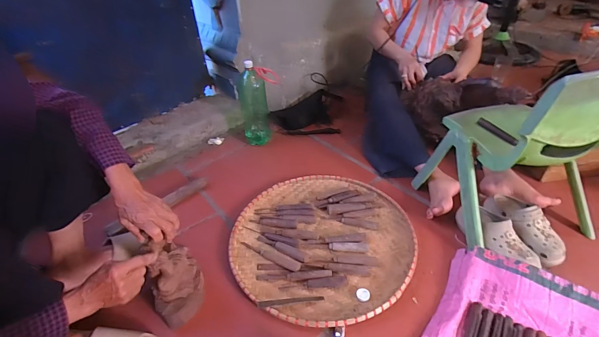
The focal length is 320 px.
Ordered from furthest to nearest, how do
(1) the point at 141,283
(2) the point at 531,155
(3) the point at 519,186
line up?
(3) the point at 519,186 > (2) the point at 531,155 > (1) the point at 141,283

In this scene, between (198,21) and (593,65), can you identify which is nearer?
(198,21)

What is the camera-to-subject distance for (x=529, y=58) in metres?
1.839

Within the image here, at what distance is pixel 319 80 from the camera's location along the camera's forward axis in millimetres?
1567

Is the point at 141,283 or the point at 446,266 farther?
the point at 446,266

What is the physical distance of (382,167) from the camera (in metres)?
1.132

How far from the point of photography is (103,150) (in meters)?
0.664

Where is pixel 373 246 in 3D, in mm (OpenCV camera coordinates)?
(204, 216, 884)

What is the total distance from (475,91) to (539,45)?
1.481m

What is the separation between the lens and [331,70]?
5.340ft

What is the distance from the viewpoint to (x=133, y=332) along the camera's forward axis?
68.3cm

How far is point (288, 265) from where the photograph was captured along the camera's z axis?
2.741 ft

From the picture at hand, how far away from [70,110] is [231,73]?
0.809 meters

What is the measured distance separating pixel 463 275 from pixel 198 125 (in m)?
1.100

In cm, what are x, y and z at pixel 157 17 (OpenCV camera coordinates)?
(-62.2, -66.2, 140.1)

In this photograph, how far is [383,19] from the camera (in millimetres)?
1281

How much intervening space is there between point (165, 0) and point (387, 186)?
1234 millimetres

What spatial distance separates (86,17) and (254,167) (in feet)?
2.626

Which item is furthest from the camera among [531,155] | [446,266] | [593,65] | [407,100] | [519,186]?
[593,65]

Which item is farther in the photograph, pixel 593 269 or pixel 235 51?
pixel 235 51

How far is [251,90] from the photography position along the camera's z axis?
47.56 inches

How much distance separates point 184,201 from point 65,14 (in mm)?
736

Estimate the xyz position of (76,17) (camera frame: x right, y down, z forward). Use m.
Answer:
(-0.769, -0.521, 1.098)
